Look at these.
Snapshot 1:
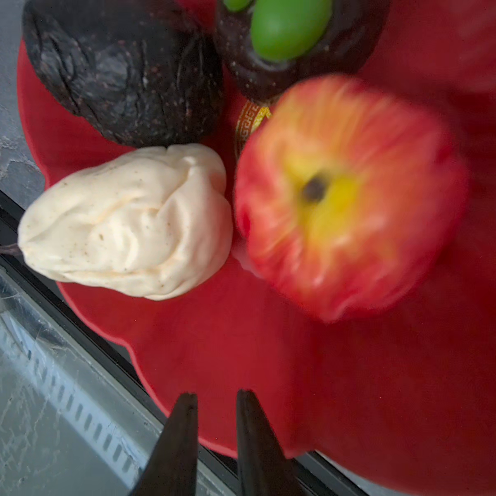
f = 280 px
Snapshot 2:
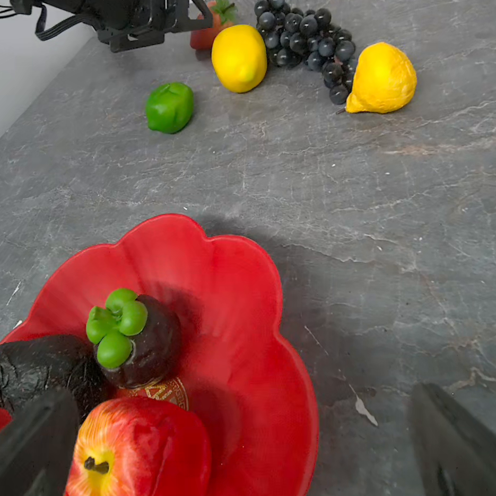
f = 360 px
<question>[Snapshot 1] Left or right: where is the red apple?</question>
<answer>Right</answer>
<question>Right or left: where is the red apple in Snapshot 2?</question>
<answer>Left</answer>
